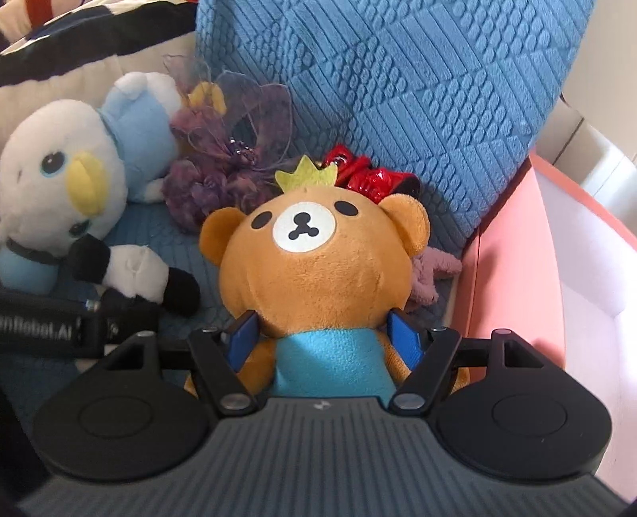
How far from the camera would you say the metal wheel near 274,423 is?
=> I'd need a view that shows the metal wheel, and this one doesn't.
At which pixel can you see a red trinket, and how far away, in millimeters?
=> 370,179, 221 mm
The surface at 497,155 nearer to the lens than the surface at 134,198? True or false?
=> True
